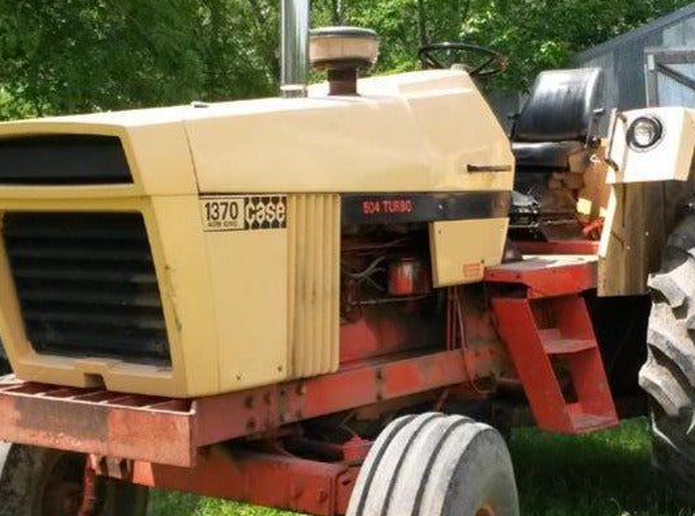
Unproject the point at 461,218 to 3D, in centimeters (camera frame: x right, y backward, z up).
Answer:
(39, -433, 14)

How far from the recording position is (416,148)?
4.11 m

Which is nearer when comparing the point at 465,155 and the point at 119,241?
the point at 119,241

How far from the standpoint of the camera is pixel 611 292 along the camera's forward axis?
4953mm

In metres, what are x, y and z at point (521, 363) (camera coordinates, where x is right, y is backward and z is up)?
(0.66, -4.71, -0.40)

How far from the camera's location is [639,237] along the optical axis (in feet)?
16.7

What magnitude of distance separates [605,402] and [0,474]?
2243mm

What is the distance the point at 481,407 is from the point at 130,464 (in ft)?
5.18

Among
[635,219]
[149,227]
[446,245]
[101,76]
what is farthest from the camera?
[101,76]

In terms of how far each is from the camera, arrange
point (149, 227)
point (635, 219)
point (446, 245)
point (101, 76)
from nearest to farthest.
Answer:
point (149, 227) → point (446, 245) → point (635, 219) → point (101, 76)

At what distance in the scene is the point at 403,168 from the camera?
13.3 ft

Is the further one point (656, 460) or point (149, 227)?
point (656, 460)

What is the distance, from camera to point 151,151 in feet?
10.7

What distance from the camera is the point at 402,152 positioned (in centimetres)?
404

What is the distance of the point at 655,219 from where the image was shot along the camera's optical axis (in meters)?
5.19

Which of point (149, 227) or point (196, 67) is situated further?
point (196, 67)

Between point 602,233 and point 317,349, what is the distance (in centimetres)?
174

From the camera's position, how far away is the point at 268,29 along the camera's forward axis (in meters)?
9.65

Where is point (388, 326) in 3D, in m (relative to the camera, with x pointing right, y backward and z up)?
(0.14, -4.36, -0.24)

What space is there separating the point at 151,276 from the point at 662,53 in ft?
36.2

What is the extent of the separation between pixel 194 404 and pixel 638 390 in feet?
9.11

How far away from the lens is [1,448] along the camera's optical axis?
163 inches

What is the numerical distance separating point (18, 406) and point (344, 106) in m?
1.31
